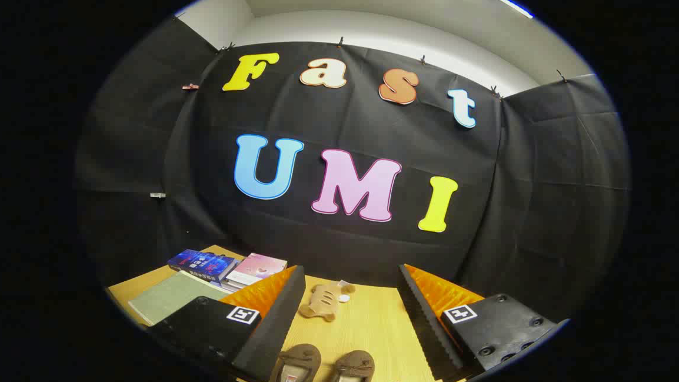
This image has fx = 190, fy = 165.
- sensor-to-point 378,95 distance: 813 mm
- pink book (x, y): 257,268
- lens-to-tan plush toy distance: 508 mm
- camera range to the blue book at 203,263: 550 mm
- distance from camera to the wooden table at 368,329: 426 mm
